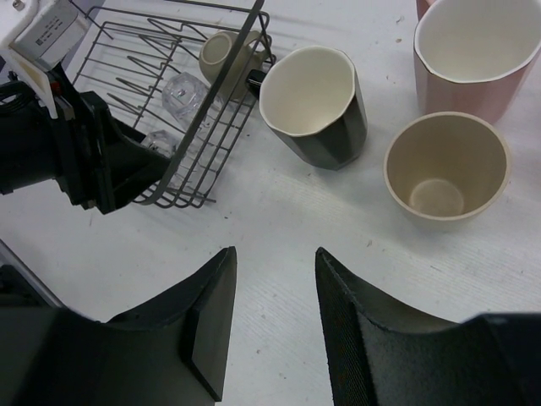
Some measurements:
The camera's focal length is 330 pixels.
Suppose someone rolled the beige round cup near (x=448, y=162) directly at the black mug. Would it head toward the left or right of the photo?
[a] left
[b] right
a
In image pixel coordinates, with x growing rightward, does the beige round cup have a smaller x value than the black mug?
[a] no
[b] yes
a
If you slide a card upward over the picture from the bottom, which of the black mug or the beige round cup disappears sooner?
[a] the beige round cup
[b] the black mug
a
